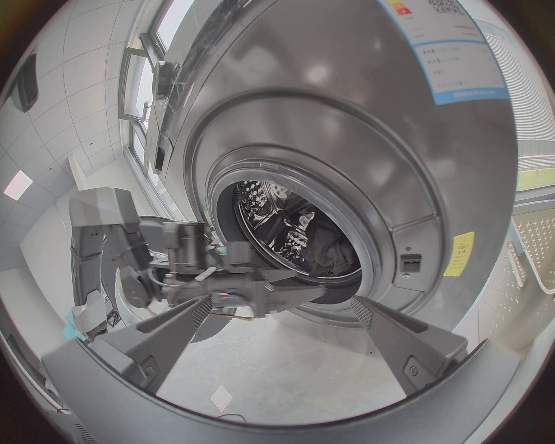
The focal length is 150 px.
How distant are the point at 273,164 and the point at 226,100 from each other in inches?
3.22

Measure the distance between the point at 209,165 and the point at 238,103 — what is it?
4.62 inches

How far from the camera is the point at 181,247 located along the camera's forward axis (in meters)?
0.159

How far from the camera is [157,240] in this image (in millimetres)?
304

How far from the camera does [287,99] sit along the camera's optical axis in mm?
95

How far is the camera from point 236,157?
0.559 feet

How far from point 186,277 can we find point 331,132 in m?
0.218

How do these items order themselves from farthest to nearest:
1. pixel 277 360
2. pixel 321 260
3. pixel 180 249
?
1. pixel 277 360
2. pixel 321 260
3. pixel 180 249

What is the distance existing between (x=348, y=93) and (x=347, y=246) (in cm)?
28.6

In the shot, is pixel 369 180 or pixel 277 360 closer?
pixel 369 180

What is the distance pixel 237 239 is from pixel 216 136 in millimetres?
238

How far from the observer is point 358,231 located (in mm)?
137

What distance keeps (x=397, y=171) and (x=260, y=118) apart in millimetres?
121

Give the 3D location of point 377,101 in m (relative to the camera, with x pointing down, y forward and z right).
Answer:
(-0.074, 0.066, 0.061)

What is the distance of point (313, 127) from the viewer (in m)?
0.103

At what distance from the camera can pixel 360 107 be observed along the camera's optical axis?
7.4 centimetres

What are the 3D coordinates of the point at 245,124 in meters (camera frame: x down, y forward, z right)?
(-0.097, 0.132, -0.033)

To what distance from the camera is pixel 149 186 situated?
2.422 metres

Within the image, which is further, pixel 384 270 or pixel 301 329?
pixel 301 329

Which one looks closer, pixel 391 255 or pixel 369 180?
pixel 369 180

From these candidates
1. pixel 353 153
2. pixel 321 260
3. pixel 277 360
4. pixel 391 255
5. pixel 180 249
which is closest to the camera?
pixel 353 153

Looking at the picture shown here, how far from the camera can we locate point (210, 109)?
0.133 metres

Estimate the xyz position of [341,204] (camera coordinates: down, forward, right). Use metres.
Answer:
(-0.016, 0.131, 0.057)
